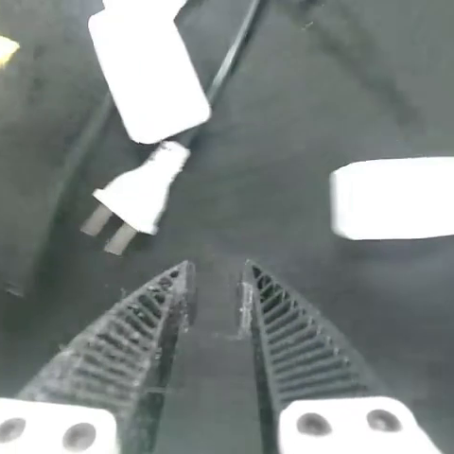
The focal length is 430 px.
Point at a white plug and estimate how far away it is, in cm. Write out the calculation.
Pixel: (136, 196)
Edges: (122, 173), (157, 221)
Span in the image = √((157 − 122)² + (221 − 173)²) = 59 px
Physical span ≈ 2.6 cm
Depth = focal length × physical span ÷ span in the image = 430 × 2.6 ÷ 59 = 18.9 cm
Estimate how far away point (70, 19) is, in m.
0.183
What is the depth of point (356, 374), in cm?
8.6
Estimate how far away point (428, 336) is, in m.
0.192
